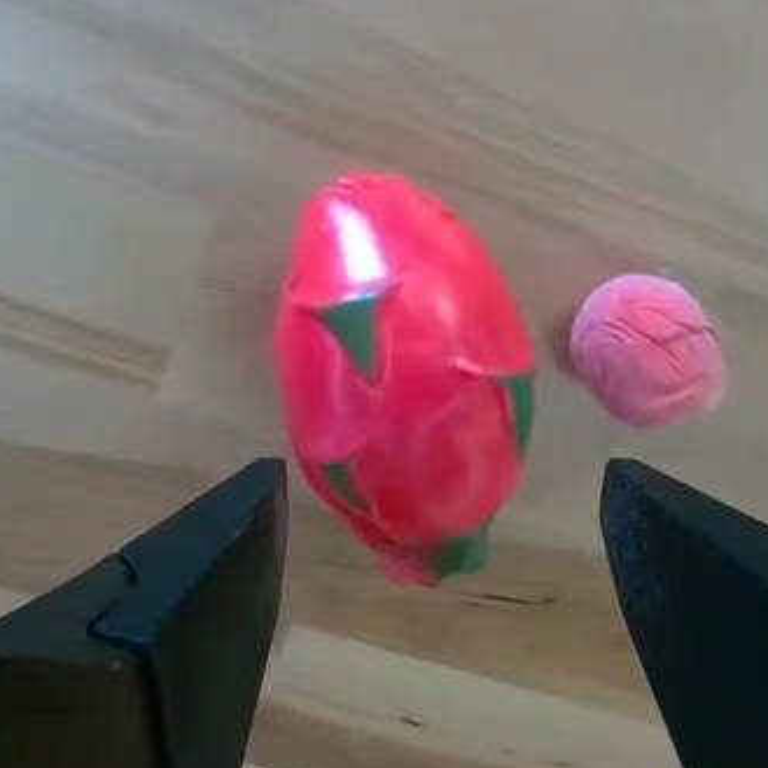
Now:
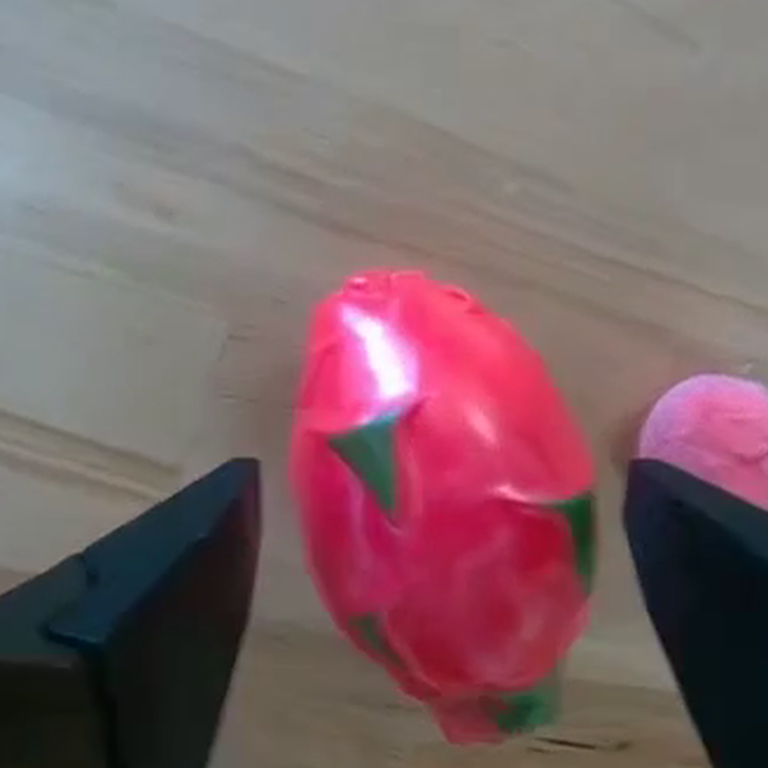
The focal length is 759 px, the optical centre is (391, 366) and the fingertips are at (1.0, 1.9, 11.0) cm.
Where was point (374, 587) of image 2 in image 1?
[346, 438]
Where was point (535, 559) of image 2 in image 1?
[483, 422]
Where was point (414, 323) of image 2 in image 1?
[393, 220]
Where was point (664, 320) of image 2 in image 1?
[596, 227]
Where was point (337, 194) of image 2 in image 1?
[316, 106]
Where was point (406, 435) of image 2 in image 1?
[384, 312]
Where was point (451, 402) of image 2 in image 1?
[422, 288]
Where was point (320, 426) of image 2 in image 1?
[308, 301]
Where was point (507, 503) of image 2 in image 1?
[462, 373]
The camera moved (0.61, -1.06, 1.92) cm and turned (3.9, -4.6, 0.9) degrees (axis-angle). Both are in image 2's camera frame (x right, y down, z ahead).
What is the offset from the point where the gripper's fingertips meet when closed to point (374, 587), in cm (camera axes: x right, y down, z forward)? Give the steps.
In image 1: (346, 438)
Lens distortion: small
With the camera's turn undone = (346, 438) rotated by (-3.9, 4.6, -0.9) degrees = (408, 491)
Parallax in y = 491 - 587 = -96 px
Pixels from centre = 491 - 366 = 125 px
Depth = (focal length · move down - pixels from centre · move ahead) / parallax = (759 · (-1.06) - 125 · 1.92) / (-96) = (-804.54 - 240) / (-96) = -1044.54 / (-96) = 10.9 cm
Right of the camera = (x - centre x) · depth / focal length = (374 - 391) · 10.9 / 759 = -0.2 cm
Down from the camera = (y - centre y) · depth / focal length = (587 - 366) · 10.9 / 759 = 3.2 cm
From the fingertips = (right, down, depth) - fingertips = (-0.2, 3.2, 10.9) - (1.0, 1.9, 11.0) = (-1.2, 1.3, -0.1) cm
Is that point where the fingertips would close? maybe
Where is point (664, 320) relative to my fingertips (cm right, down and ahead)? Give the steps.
In image 1: (596, 227)
Lens distortion: small
With the camera's turn undone = (596, 227) rotated by (-3.9, 4.6, -0.9) degrees = (659, 273)
Parallax in y = 273 - 320 = -47 px
Pixels from centre = 273 - 366 = -93 px
Depth = (focal length · move down - pixels from centre · move ahead) / parallax = (759 · (-1.06) - (-93) · 1.92) / (-47) = (-804.54 - (-178.56)) / (-47) = -625.98 / (-47) = 13.3 cm
Right of the camera = (x - centre x) · depth / focal length = (664 - 391) · 13.3 / 759 = 4.8 cm
Down from the camera = (y - centre y) · depth / focal length = (320 - 366) · 13.3 / 759 = -0.8 cm
From the fingertips = (right, down, depth) - fingertips = (4.8, -0.8, 13.3) - (1.0, 1.9, 11.0) = (3.8, -2.7, 2.3) cm
Is that point where the fingertips would close? no
